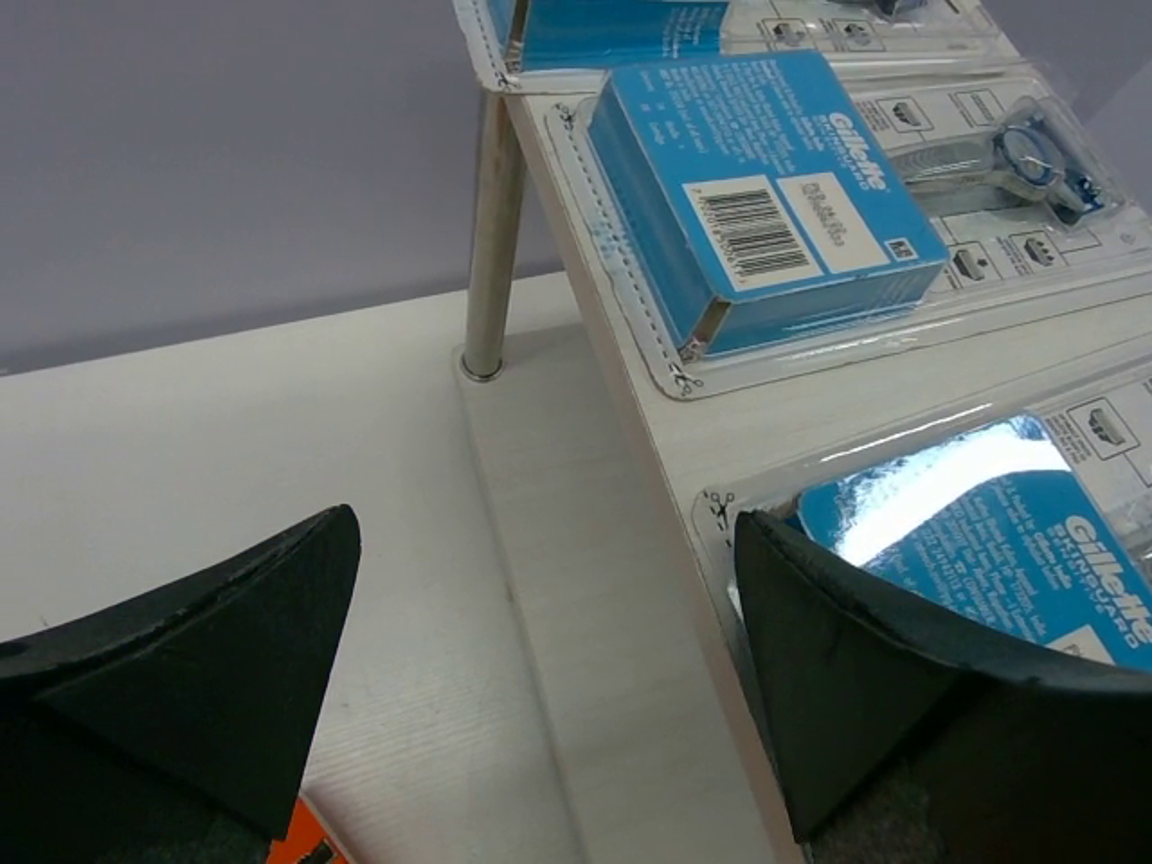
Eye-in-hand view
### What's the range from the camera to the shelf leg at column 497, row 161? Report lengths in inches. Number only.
12.2

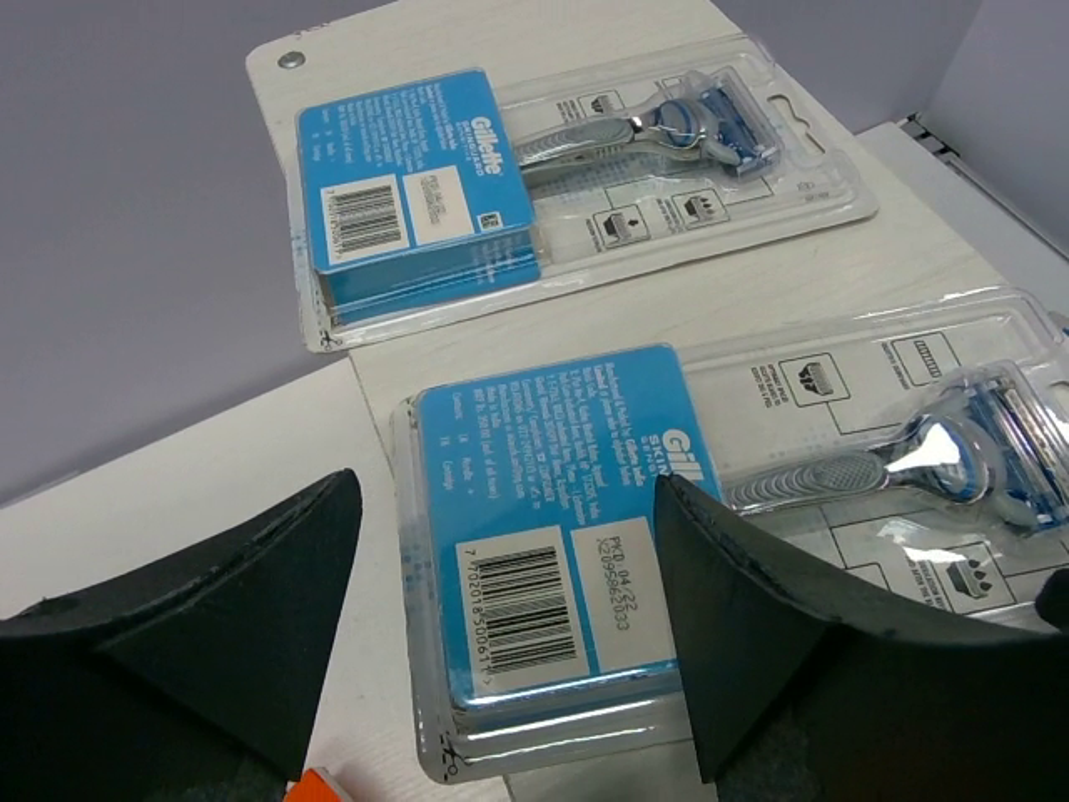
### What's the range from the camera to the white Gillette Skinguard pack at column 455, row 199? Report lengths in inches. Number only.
8.1

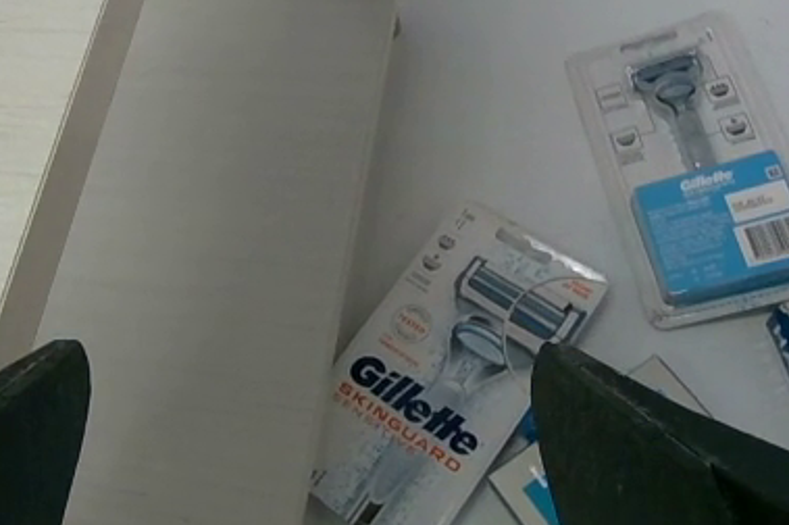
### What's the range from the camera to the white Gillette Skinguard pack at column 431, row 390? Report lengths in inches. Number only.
18.4

